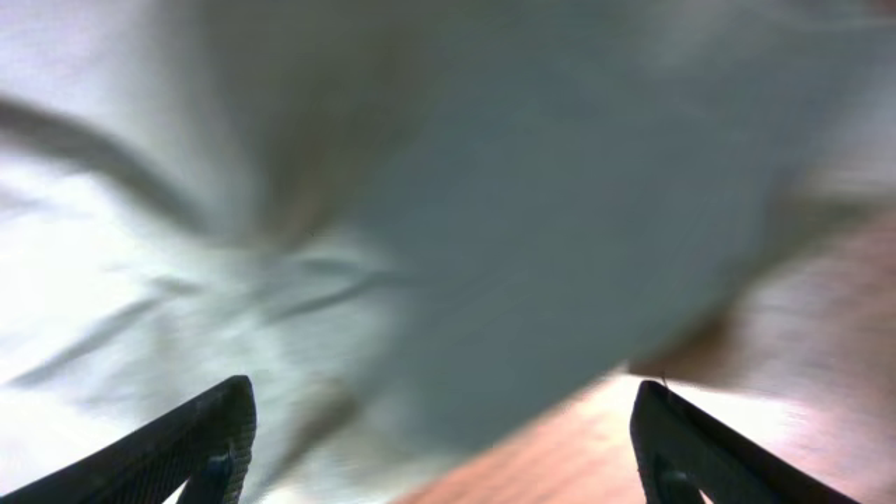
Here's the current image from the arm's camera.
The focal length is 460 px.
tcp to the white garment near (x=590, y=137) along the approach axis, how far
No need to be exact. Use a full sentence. The forward offset of the white garment near (x=590, y=137) from the gripper's fingertips along the tool axis is 2 centimetres.
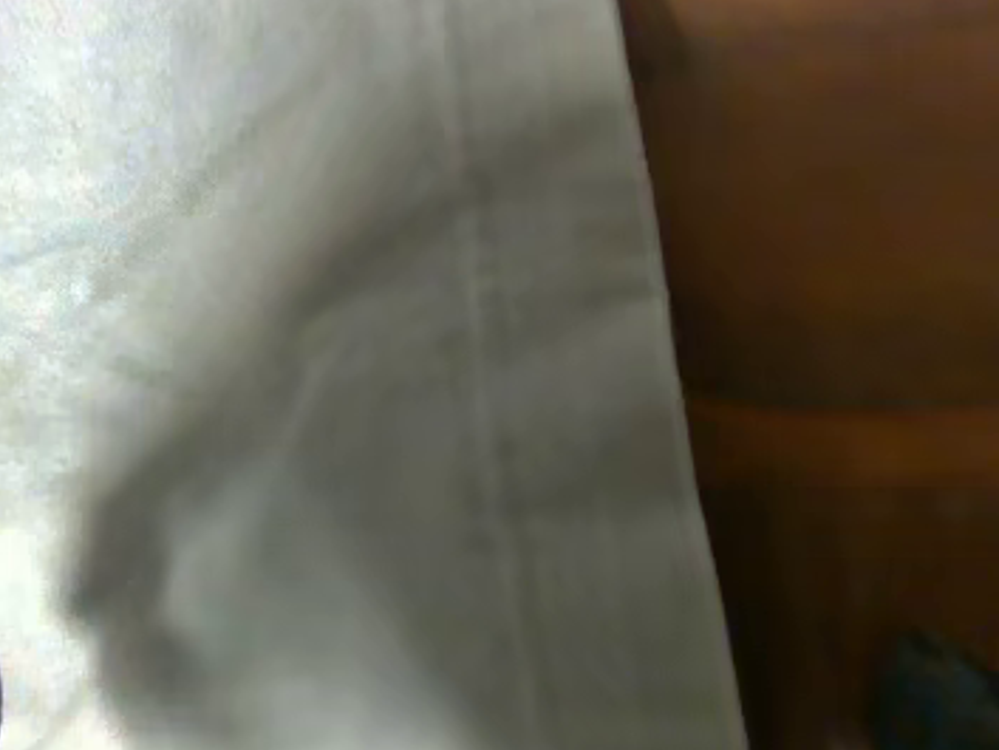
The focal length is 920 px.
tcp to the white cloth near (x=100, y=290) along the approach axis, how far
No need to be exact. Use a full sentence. The forward offset of the white cloth near (x=100, y=290) from the gripper's fingertips along the tool axis is 5 centimetres.
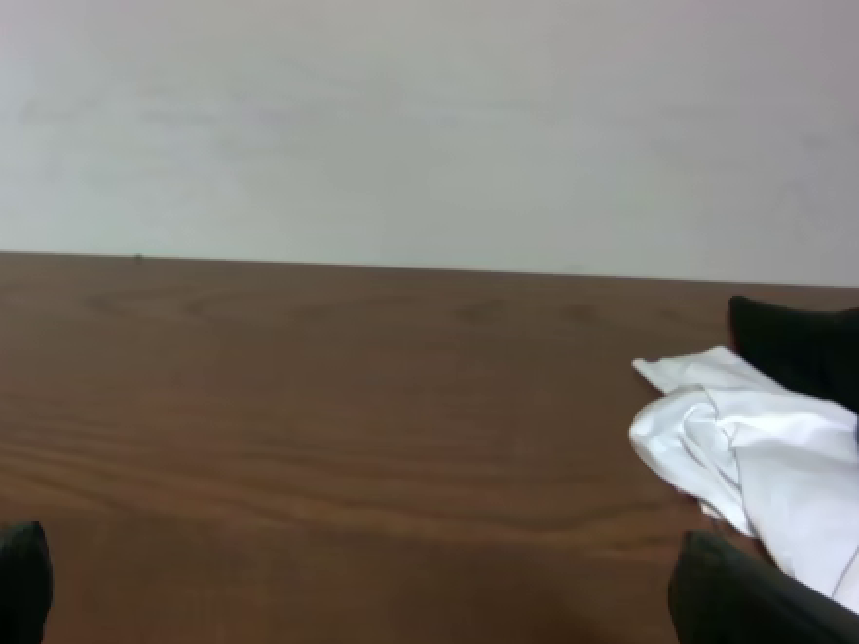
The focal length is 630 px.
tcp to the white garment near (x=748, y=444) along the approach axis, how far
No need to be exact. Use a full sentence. The forward offset of the white garment near (x=748, y=444) from the gripper's fingertips along the tool axis is 23 centimetres.
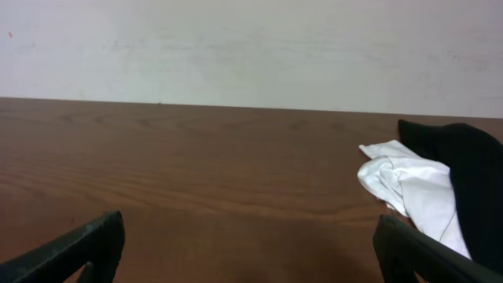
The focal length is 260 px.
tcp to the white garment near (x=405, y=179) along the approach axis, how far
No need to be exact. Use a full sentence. The forward offset of the white garment near (x=405, y=179) from the gripper's fingertips along the tool axis is 23 centimetres.
